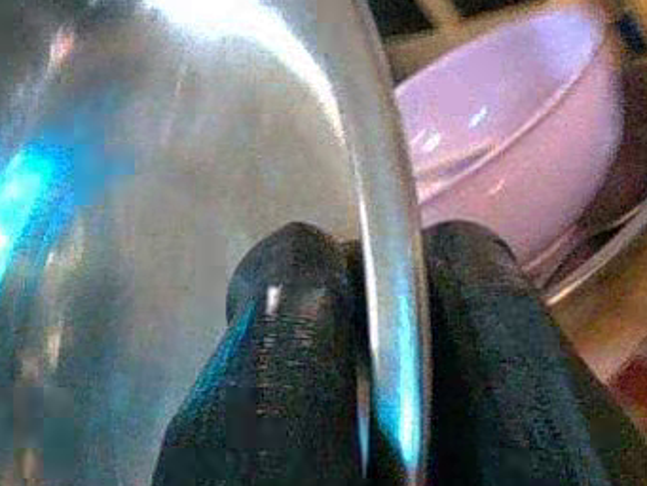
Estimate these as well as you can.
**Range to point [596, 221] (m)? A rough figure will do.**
Roughly 0.26 meters

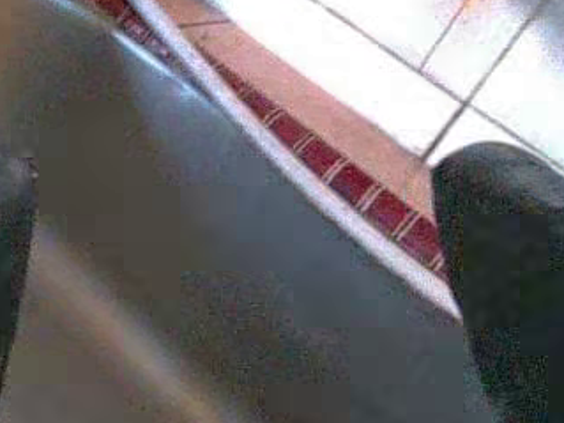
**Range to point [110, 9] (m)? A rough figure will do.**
Roughly 0.34 meters

